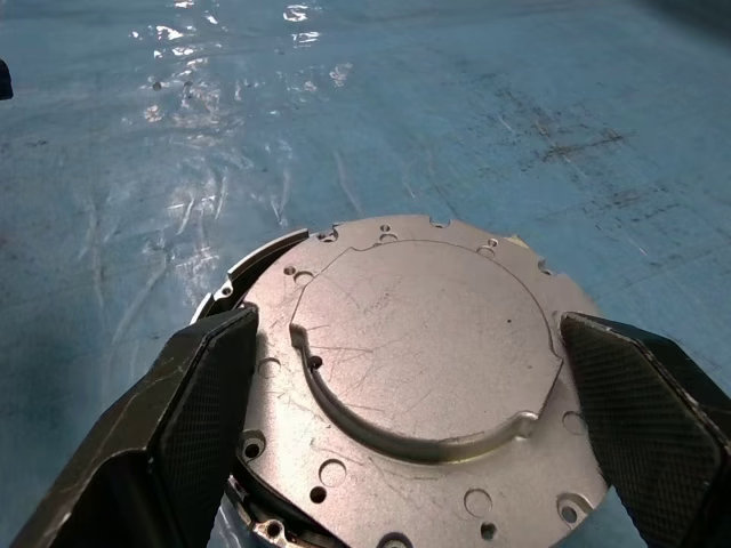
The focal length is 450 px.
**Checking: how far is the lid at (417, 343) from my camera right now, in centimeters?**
9.2 centimeters.

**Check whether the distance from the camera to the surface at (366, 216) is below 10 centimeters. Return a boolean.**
False

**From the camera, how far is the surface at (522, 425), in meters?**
0.082 meters.

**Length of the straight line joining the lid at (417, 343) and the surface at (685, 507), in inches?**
1.9 inches.

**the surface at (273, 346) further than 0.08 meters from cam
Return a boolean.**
True

